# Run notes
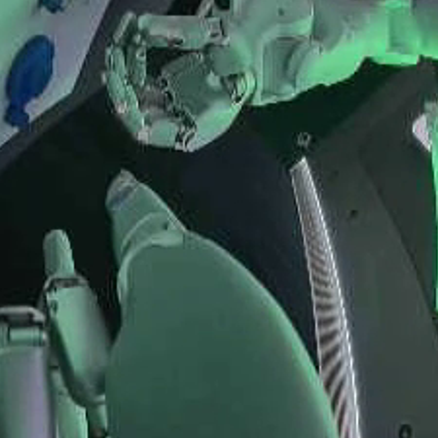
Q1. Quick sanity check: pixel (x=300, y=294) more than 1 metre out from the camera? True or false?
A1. true

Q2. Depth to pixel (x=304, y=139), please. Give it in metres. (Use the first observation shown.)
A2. 3.06 metres

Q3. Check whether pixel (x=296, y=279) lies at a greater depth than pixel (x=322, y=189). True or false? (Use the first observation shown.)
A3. false

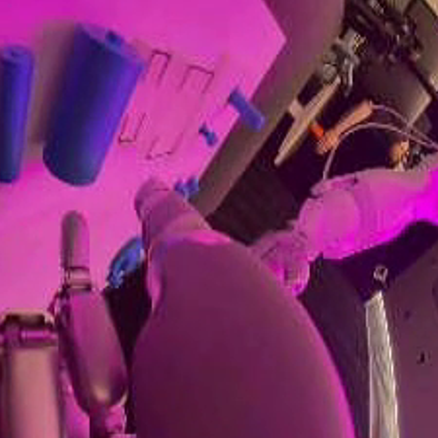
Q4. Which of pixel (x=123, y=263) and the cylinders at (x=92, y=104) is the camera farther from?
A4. pixel (x=123, y=263)

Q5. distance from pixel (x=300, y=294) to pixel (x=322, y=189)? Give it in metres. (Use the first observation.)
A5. 1.10 metres

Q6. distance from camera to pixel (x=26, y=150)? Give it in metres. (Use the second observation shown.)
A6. 0.11 metres

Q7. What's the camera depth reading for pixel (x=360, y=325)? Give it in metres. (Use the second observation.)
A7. 2.46 metres

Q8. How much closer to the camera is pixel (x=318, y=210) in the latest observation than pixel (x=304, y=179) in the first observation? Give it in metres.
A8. 2.53 metres

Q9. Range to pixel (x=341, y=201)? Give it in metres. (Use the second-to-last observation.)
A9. 2.46 metres

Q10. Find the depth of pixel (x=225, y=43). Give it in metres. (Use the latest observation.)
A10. 0.23 metres

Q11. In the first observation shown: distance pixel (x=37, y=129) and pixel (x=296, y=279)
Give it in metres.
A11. 1.97 metres

